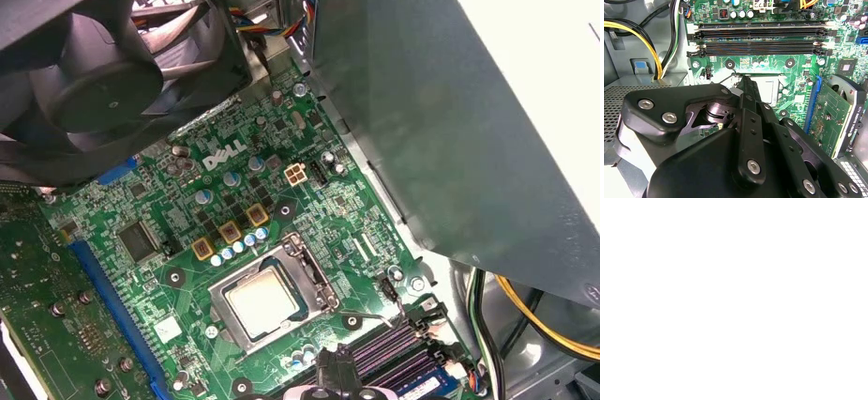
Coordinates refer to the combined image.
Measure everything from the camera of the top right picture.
The expansion card at (835, 119) has a depth from the camera of one hundred seventy-three millimetres.
In the real scene, the cpu at (769, 88) and the expansion card at (835, 119) are separated by eighty-four millimetres, point to point.
Of point (734, 12) and the cpu at (769, 88), the camera is farther from the cpu at (769, 88).
Looking through the camera, point (764, 53) is about one hundred ninety-five millimetres away.
The distance of point (672, 74) from point (614, 12) is about ninety-four millimetres.
